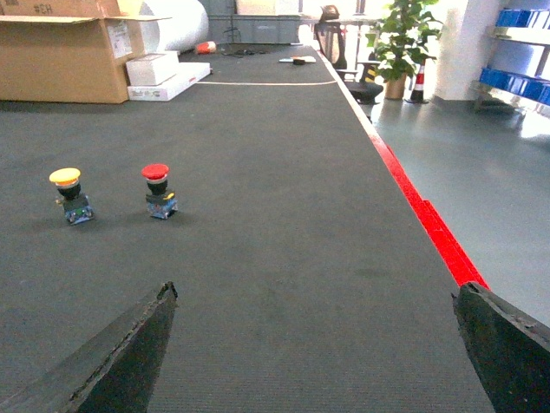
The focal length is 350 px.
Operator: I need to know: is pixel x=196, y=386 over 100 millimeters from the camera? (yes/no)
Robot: yes
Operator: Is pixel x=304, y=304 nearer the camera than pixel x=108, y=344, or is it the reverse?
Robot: pixel x=108, y=344
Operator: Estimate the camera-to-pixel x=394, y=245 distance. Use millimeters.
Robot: 487
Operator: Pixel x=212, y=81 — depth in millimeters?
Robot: 1513
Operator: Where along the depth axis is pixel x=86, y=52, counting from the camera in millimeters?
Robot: 1085
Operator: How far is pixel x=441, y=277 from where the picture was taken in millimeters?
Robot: 430
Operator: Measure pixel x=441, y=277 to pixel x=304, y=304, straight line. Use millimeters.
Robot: 181
